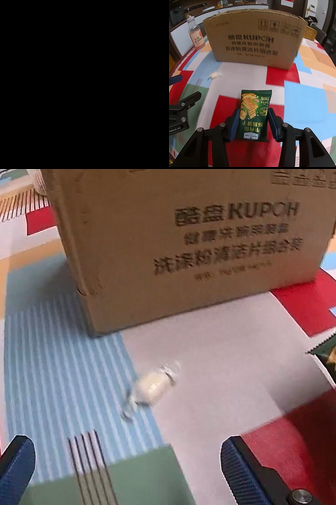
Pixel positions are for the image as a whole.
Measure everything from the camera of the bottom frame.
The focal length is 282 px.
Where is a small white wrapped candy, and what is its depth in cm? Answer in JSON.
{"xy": [152, 387], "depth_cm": 18.4}
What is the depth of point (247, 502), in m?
0.085
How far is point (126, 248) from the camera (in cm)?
16.4
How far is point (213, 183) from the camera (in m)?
0.138
